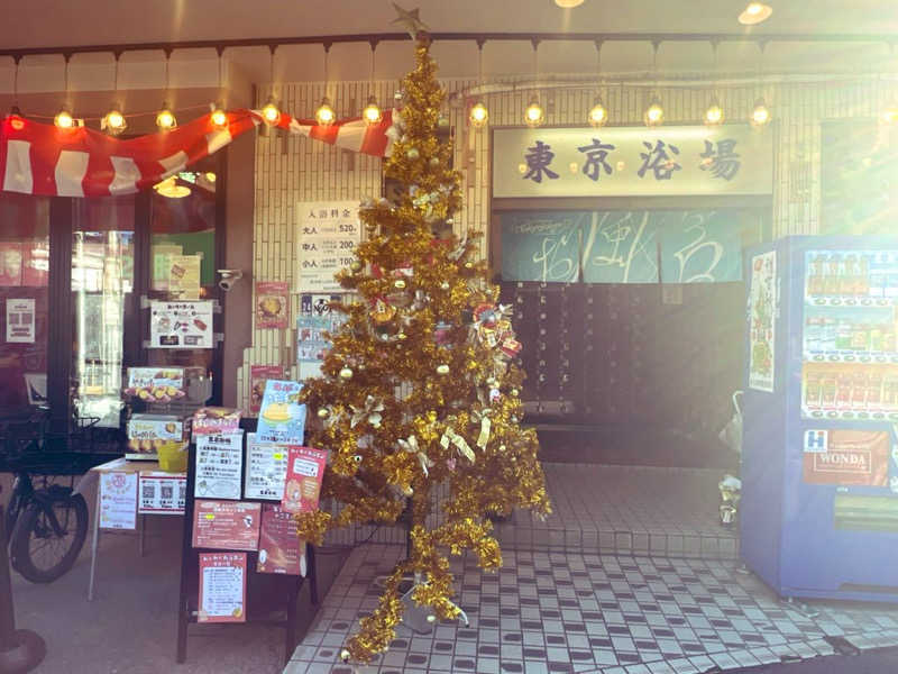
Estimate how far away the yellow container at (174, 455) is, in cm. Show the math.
Endpoints: (172, 441), (172, 472)
Real size ~ 21.6 cm
Apparent size = 472 - 441 = 31 px
Focal length ~ 600 px
Depth = focal length * real size / apparent size = 600 * 21.6 / 31 = 418.1 cm
